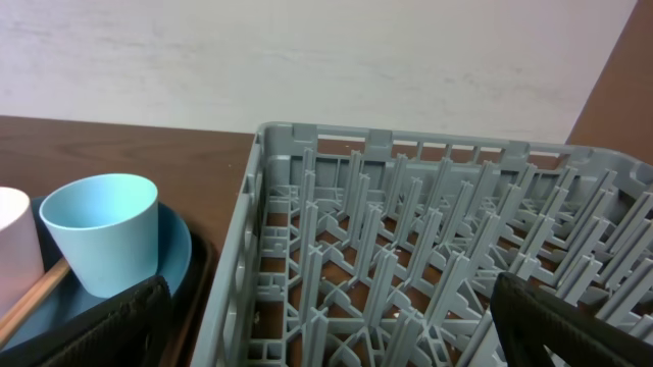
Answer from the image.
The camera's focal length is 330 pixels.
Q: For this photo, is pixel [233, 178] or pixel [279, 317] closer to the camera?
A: pixel [279, 317]
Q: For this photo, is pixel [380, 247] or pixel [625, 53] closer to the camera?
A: pixel [380, 247]
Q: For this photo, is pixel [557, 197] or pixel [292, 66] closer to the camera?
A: pixel [557, 197]
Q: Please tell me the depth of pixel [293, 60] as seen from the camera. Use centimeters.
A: 55.1 cm
